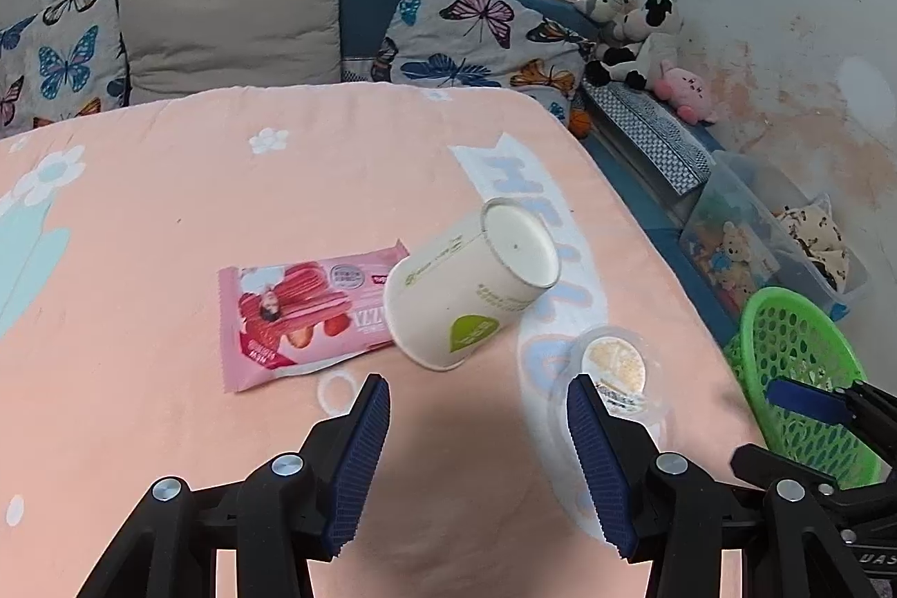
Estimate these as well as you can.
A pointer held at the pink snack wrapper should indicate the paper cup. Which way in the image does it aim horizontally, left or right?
Right.

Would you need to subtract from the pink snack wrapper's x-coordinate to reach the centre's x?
No.

